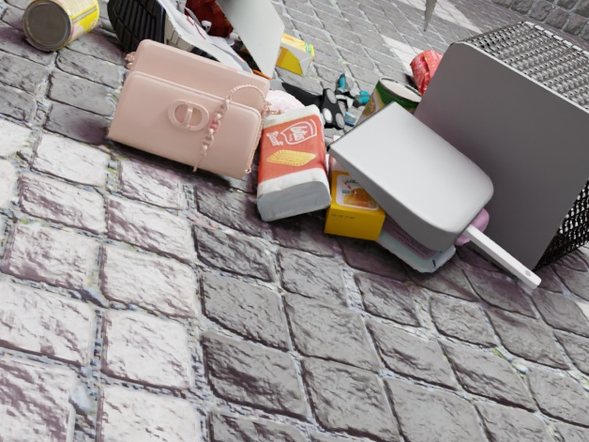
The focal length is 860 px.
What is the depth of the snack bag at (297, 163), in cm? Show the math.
Edges: (288, 112), (296, 216)
Actual span ≈ 11.9 cm
Apparent span = √((296 - 288)² + (216 - 112)²) = 104 px
Depth = focal length × actual span / apparent span = 860 × 11.9 / 104 = 98.4 cm
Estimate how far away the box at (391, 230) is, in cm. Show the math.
Edges: (328, 160), (455, 251)
Actual span ≈ 18.4 cm
Apparent span = √((455 - 328)² + (251 - 160)²) = 156 px
Depth = focal length × actual span / apparent span = 860 × 18.4 / 156 = 101.4 cm
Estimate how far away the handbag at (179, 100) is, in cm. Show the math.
Edges: (121, 88), (260, 133)
Actual span ≈ 16.8 cm
Apparent span = √((260 - 121)² + (133 - 88)²) = 146 px
Depth = focal length × actual span / apparent span = 860 × 16.8 / 146 = 99.0 cm
